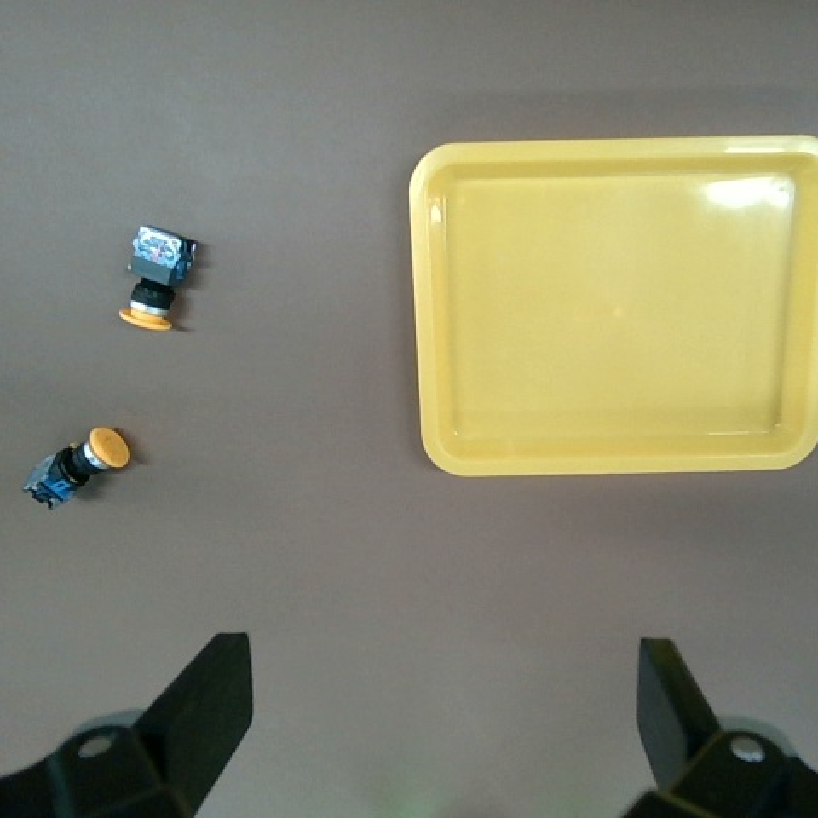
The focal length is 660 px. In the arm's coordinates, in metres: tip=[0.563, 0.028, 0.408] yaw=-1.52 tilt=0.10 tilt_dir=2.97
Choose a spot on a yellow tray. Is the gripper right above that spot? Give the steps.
Yellow tray: pixel (624, 297)
Where the gripper would land: (487, 380)
Offset right in the picture ≈ 0.115 m
Offset up in the picture ≈ 0.068 m
Picture right, in the arm's axes = (cos(yaw), sin(yaw)) = (cos(-1.52), sin(-1.52)) = (0.051, -0.999)
Picture up, in the arm's axes = (-sin(yaw), cos(yaw)) = (0.999, 0.051)
Move = offset right · picture right + offset up · picture up = 0.115 · (0.051, -0.999) + 0.068 · (0.999, 0.051) = (0.074, -0.111) m
Target = tip + move = (0.563, 0.028) + (0.074, -0.111) = (0.637, -0.083) m
Length of the move = √(0.074² + (-0.111)²) = 0.133 m
Lined up (within 0.02 m)? 0.133 ≥ 0.02, so no
